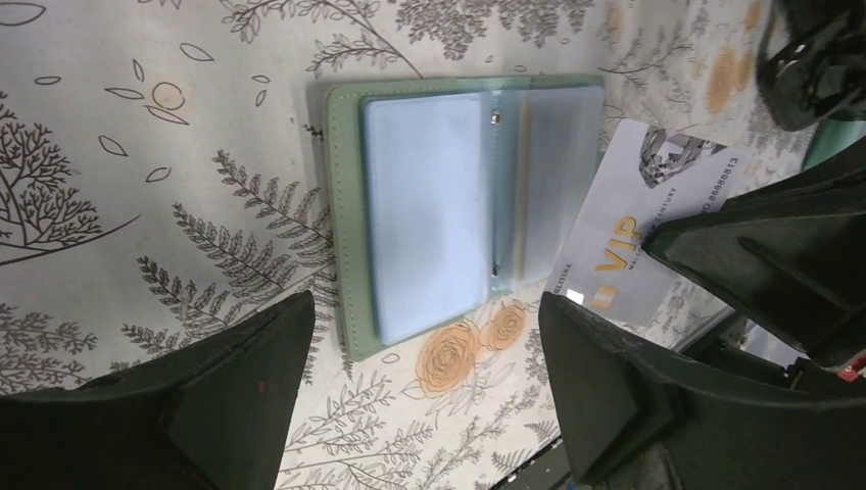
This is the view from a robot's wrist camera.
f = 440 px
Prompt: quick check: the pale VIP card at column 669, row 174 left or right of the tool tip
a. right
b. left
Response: a

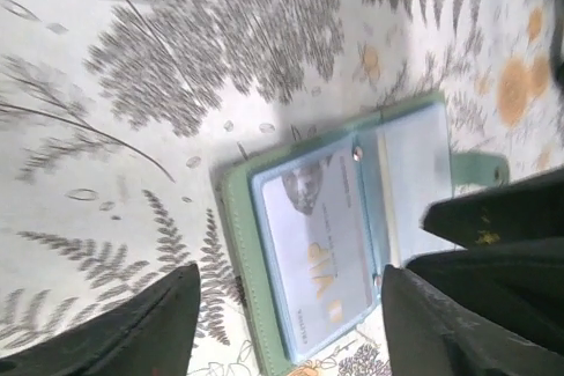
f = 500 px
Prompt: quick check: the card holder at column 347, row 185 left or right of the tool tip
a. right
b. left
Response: a

